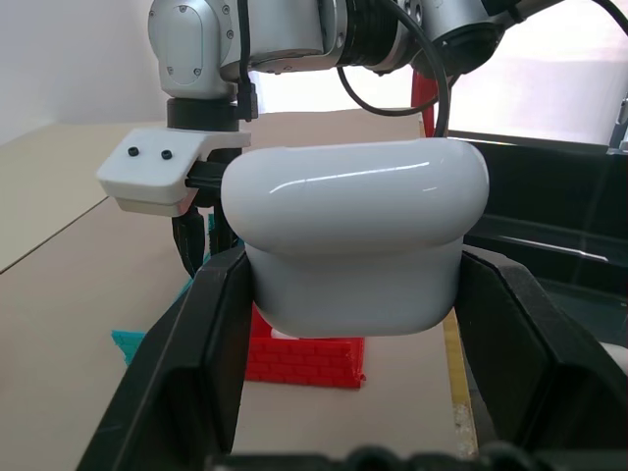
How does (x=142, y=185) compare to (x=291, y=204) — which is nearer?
(x=291, y=204)

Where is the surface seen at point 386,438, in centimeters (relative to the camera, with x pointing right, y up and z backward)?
(3.6, -10.1, -18.9)

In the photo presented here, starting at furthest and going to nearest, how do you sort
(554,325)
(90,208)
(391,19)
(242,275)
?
(90,208)
(391,19)
(242,275)
(554,325)

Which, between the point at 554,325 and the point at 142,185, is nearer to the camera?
the point at 554,325

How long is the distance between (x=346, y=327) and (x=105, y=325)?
25.2cm

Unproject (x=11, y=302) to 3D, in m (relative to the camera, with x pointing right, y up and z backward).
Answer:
(-0.254, -0.056, -0.317)

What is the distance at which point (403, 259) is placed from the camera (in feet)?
0.275

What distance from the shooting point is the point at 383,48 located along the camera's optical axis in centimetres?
27.5

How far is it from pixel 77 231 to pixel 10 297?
0.112m

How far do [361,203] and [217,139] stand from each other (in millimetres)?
182

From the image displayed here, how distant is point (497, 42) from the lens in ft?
0.918

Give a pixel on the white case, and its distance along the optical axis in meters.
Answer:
(353, 241), 0.075 meters

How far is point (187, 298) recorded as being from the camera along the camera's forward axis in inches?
2.84

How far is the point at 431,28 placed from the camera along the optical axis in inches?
10.69

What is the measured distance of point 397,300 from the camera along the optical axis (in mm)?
88

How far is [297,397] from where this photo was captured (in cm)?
21.2

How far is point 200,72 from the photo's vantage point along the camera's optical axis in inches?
9.22

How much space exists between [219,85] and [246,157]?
18.8cm
